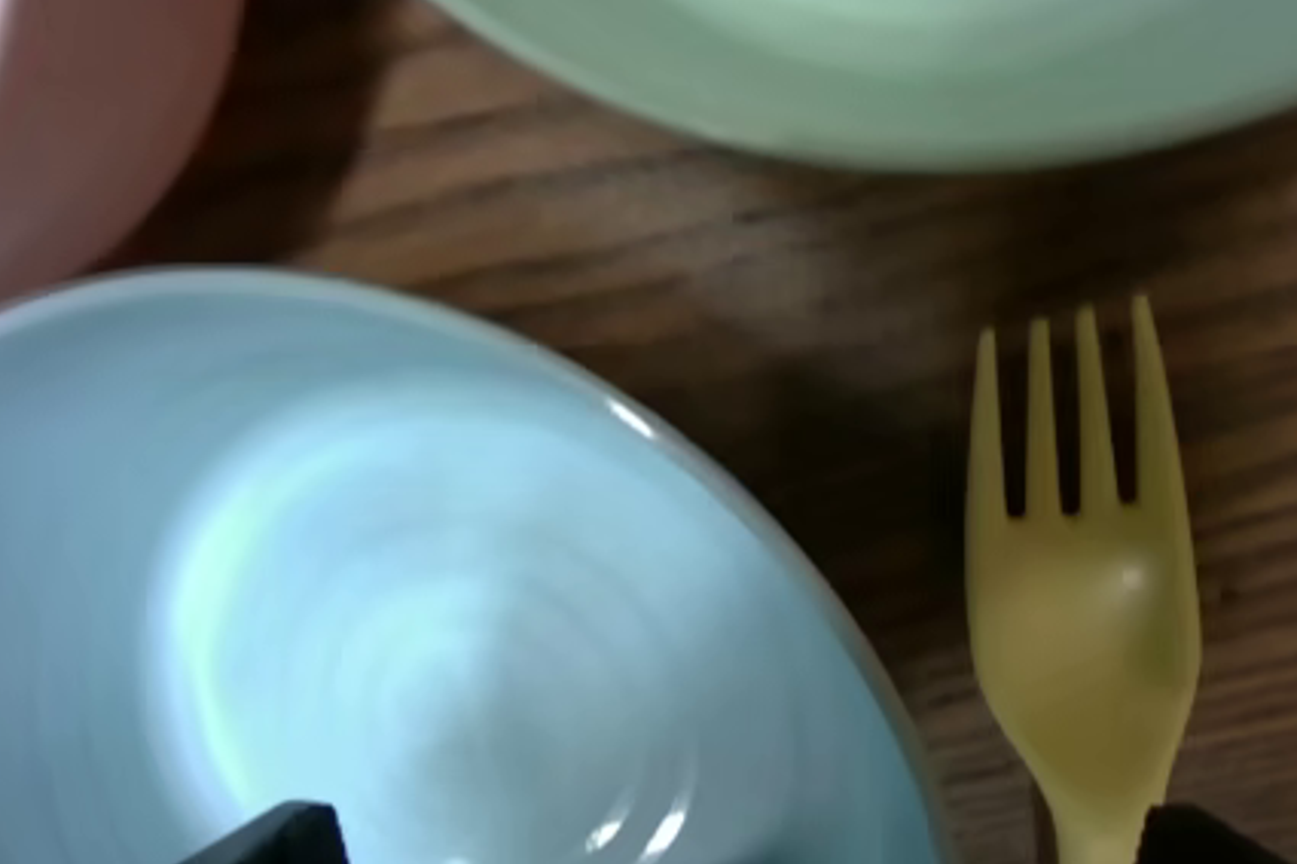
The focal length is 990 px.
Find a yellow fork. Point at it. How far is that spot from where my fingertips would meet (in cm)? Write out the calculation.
Where the fingertips would meet: at (721, 863), depth ≈ 9.5 cm
Yellow fork: at (1081, 578), depth ≈ 11.2 cm
Forward = object depth − fingertip depth = 11.2 − 9.5 = 1.7 cm
Right of the fingertips ≈ 4.1 cm
Down from the fingertips ≈ -2.6 cm
Distance = √(forward² + right² + down²) = √(1.7² + 4.1² + (-2.6)²) = 5.1 cm
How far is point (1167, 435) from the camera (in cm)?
10.9
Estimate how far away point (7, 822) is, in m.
0.12
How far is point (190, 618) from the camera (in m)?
0.13
